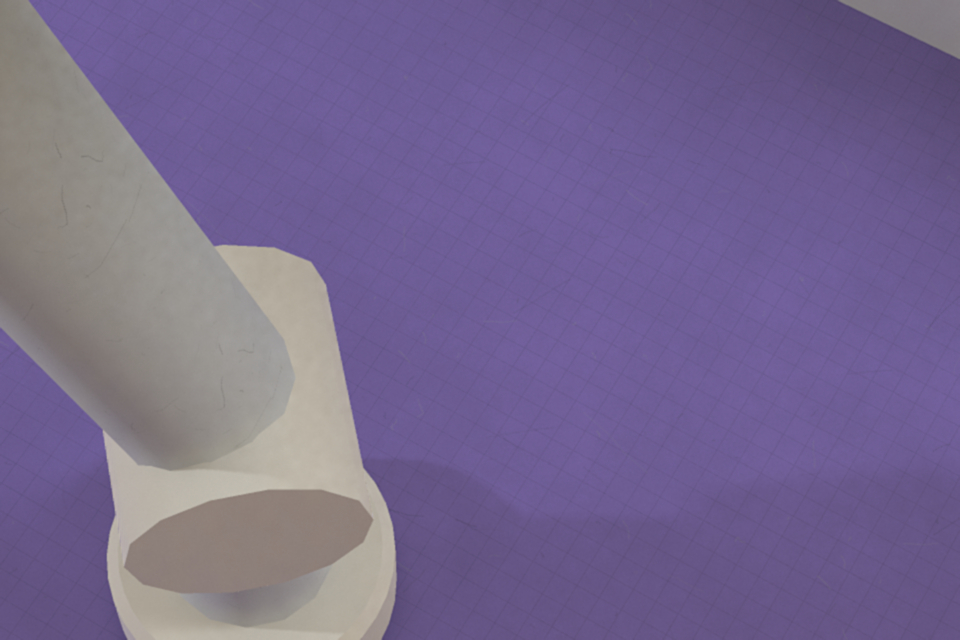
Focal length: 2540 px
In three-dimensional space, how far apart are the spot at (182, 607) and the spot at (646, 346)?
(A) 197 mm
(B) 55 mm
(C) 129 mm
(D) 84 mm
A
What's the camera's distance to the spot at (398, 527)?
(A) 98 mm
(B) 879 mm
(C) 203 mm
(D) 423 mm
B
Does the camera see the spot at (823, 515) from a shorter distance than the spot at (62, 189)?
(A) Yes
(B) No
B
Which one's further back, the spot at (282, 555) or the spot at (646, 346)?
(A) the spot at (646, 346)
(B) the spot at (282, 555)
A
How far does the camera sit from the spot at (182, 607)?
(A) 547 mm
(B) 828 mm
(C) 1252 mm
B
